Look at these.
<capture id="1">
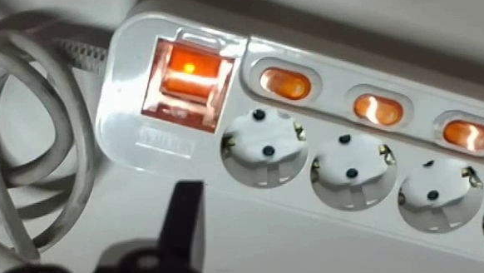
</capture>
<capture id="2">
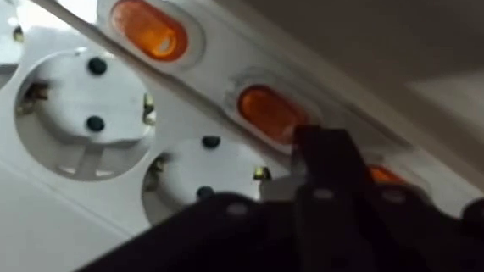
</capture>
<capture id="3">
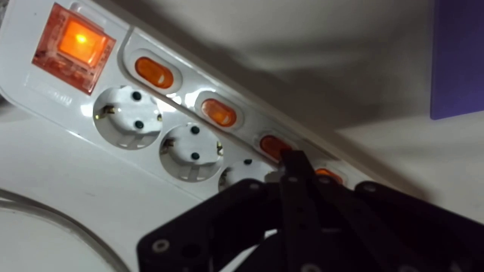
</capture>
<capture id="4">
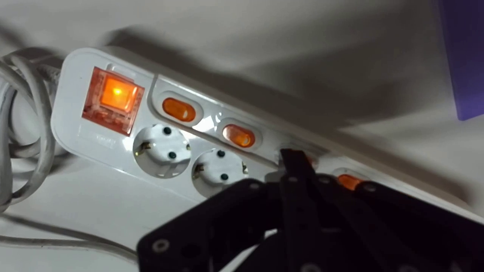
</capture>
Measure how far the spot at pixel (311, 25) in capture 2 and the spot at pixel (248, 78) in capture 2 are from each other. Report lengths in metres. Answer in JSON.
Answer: {"value_m": 0.039}
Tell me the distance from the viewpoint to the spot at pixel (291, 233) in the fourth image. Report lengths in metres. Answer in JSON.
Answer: {"value_m": 0.085}
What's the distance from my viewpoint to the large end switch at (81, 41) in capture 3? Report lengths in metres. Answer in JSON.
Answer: {"value_m": 0.149}
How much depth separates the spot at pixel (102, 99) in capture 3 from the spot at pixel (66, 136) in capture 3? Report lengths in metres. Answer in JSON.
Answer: {"value_m": 0.038}
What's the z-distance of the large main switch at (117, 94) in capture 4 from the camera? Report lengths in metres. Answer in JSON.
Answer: {"value_m": 0.175}
